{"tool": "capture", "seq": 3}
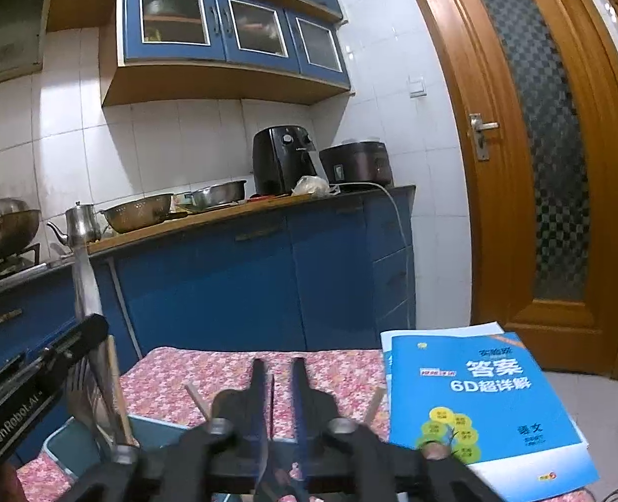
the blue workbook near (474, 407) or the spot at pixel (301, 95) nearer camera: the blue workbook near (474, 407)
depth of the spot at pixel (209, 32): 0.828 meters
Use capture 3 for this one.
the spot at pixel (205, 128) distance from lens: 1.167 meters
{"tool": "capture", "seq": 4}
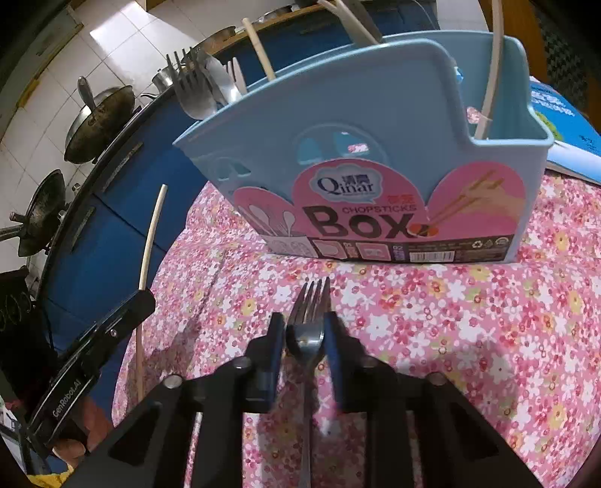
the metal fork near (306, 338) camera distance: 0.118 meters
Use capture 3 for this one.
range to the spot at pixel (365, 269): 1.101 meters
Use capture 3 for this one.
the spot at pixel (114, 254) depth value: 0.505 meters
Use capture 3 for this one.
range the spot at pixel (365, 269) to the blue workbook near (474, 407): 0.865 meters
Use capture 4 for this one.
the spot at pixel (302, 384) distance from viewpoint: 0.113 meters
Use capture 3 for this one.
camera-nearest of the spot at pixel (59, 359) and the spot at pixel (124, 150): the spot at pixel (59, 359)
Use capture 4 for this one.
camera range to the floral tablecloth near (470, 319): 0.088 meters
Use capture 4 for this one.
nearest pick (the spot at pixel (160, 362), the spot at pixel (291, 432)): the spot at pixel (291, 432)
